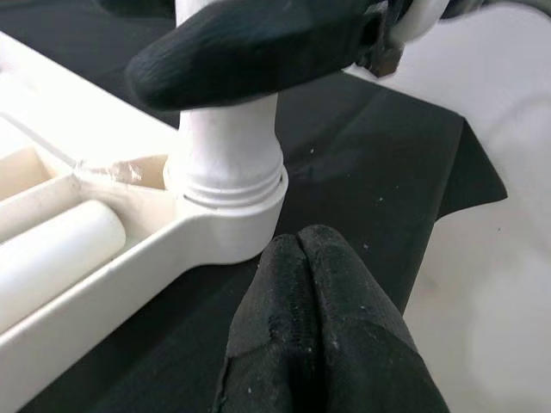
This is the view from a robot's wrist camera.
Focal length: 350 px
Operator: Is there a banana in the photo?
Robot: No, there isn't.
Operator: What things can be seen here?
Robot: Black gripper fingers, a white frame, white cylindrical parts, a black surface
Operator: Camera distance of the point at (229, 194) in mm?
Robot: The z-distance from the camera to the point at (229, 194) is 161 mm.
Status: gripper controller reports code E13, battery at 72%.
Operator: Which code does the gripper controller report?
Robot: The gripper controller reports code E13.
Operator: Are the camera and the point at (52, 258) less than 200 mm apart?
Robot: Yes
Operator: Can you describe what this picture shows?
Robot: Dark gripper fingers are close to an upright white cylindrical part at the corner of a white frame, which rests on a black surface.
